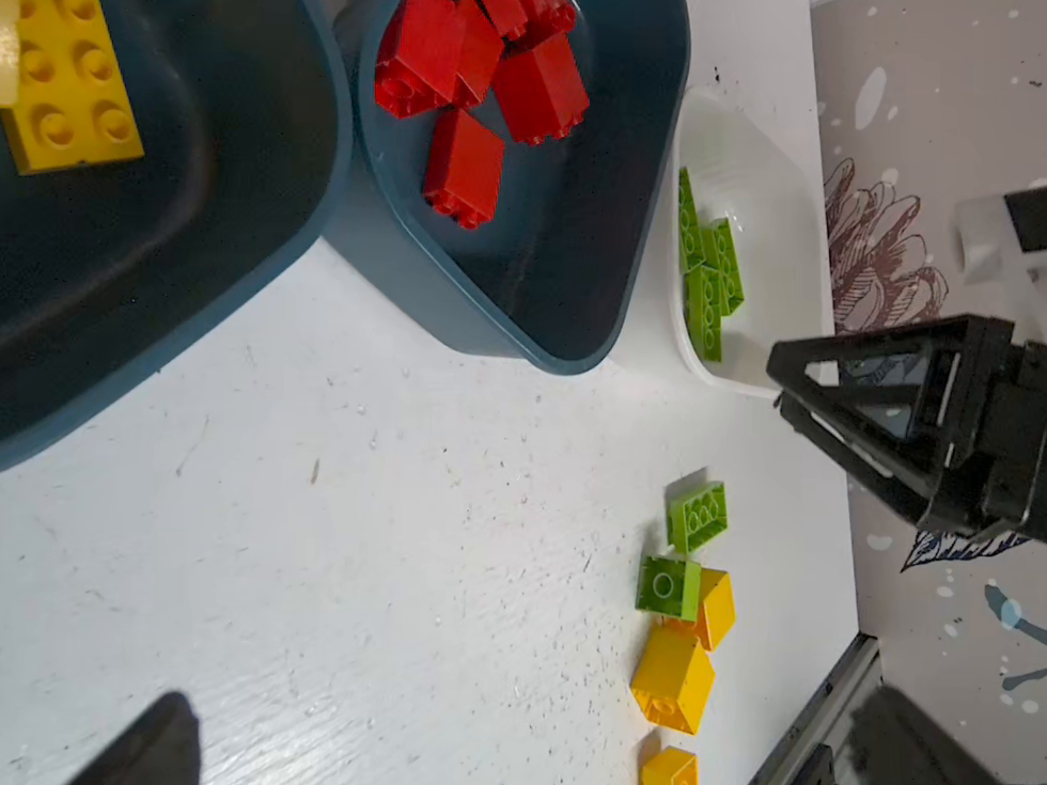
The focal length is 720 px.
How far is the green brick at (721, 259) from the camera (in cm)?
50.4
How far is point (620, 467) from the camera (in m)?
0.437
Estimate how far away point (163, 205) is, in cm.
23.0
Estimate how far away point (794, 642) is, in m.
0.638
